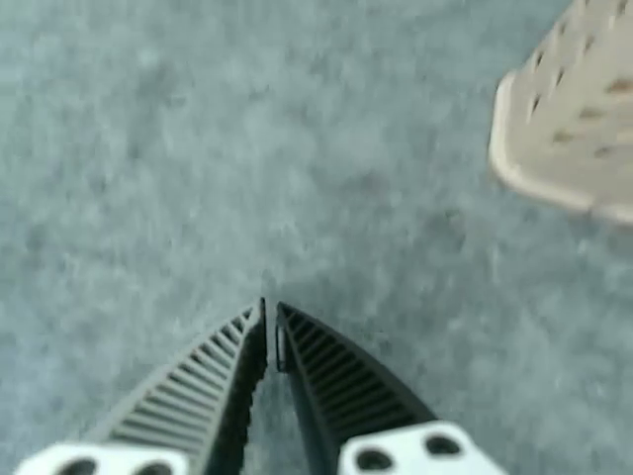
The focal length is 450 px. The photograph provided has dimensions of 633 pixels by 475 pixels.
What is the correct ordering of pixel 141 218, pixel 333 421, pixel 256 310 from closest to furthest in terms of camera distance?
pixel 333 421 → pixel 256 310 → pixel 141 218

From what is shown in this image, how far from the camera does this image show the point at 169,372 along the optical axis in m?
0.10

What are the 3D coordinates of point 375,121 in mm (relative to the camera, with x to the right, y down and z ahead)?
(29, -50, 194)

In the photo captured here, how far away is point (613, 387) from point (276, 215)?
0.14 m

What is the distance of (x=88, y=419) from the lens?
15.1 centimetres

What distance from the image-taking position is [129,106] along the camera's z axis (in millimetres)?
182

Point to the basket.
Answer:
[569, 130]

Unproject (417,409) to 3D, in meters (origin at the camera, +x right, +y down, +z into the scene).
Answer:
(0.021, 0.033, 0.086)

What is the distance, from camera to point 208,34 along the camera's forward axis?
0.646 ft

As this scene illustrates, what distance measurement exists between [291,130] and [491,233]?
0.09 meters

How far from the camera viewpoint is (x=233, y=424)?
9.1 centimetres

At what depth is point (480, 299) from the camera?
0.17 m

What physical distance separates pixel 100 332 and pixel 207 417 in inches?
3.62

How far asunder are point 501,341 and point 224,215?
0.12 metres

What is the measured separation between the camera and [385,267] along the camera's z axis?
17.3 centimetres

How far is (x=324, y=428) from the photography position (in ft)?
0.28

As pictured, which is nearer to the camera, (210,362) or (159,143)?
(210,362)

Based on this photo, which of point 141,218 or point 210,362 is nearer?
point 210,362
